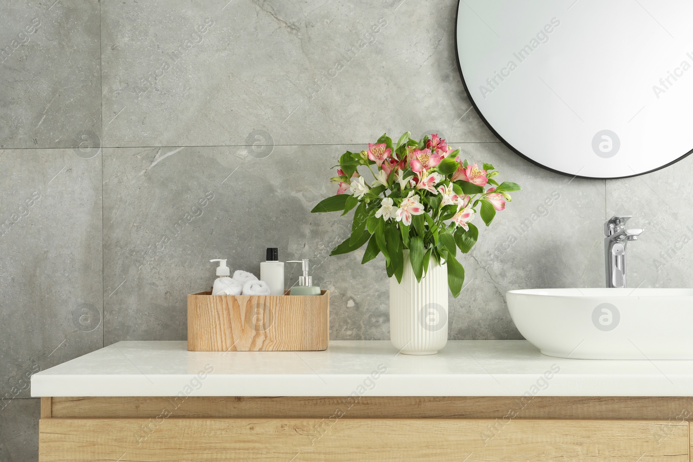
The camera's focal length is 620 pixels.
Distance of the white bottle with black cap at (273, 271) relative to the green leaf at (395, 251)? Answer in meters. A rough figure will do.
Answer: 0.3
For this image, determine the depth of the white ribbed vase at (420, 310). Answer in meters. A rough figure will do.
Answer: 1.3
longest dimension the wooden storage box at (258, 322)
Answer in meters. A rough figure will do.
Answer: 0.3
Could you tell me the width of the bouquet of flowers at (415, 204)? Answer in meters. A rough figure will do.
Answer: 0.4
